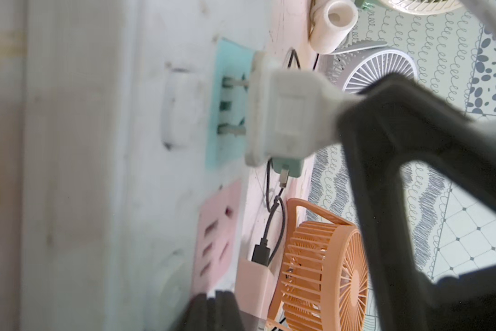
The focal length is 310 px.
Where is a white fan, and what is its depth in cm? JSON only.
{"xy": [368, 67], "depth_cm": 46.5}
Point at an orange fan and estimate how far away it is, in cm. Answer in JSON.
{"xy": [322, 277], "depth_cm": 33.4}
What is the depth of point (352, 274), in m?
0.356
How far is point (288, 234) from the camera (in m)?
0.425
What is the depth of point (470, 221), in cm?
62.5
